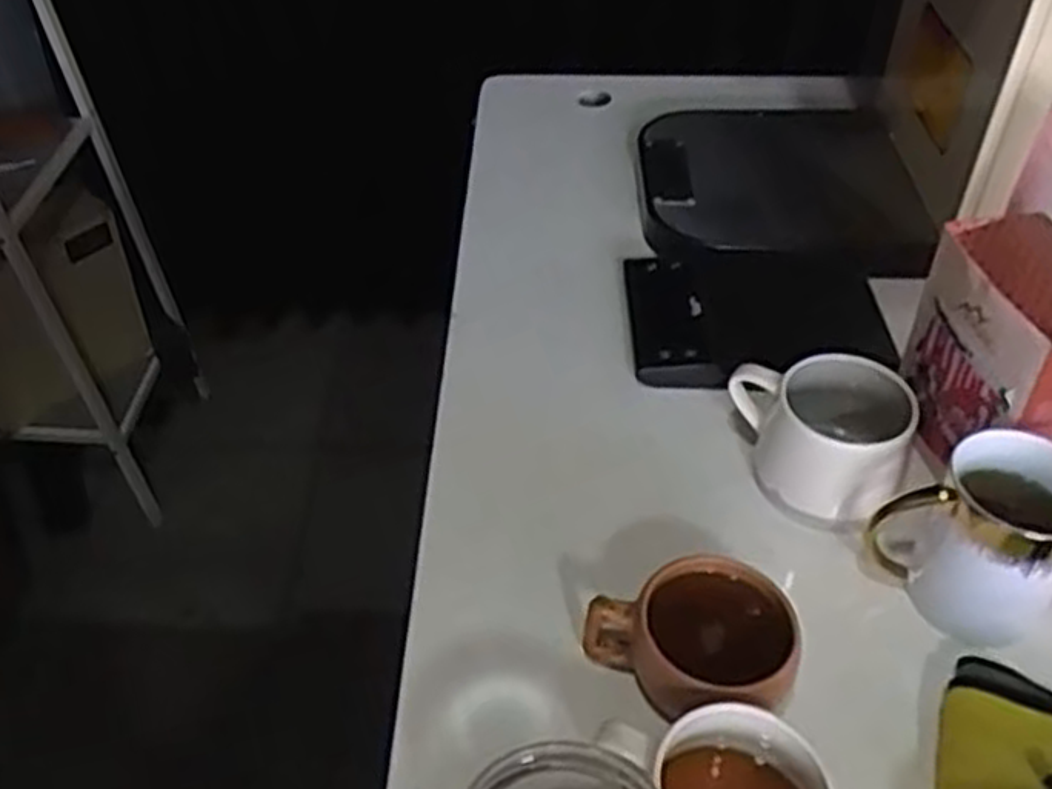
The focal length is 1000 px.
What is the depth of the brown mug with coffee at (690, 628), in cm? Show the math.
Opposite edges: (580, 638), (801, 638)
Real span ≈ 11.5 cm
Apparent span = 801 − 580 = 221 px
Depth = focal length × real span ÷ apparent span = 1000 × 11.5 ÷ 221 = 52.0 cm
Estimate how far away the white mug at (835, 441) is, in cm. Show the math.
Opposite edges: (732, 404), (918, 405)
Real span ≈ 11.5 cm
Apparent span = √((918 − 732)² + (405 − 404)²) = 186 px
Depth = focal length × real span ÷ apparent span = 1000 × 11.5 ÷ 186 = 61.8 cm
